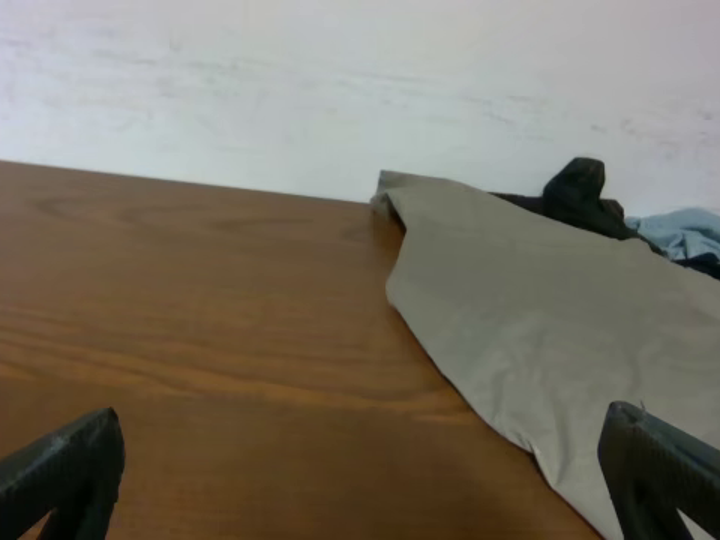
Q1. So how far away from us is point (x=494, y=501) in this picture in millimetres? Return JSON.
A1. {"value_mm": 275}

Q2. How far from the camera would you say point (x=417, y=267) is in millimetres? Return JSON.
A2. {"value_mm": 435}

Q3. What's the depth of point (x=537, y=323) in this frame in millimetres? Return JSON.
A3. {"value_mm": 373}

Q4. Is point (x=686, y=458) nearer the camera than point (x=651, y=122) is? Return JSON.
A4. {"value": true}

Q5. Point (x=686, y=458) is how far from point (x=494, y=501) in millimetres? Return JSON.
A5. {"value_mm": 230}

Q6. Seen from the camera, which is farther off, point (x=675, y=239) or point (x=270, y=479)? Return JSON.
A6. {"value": "point (x=675, y=239)"}

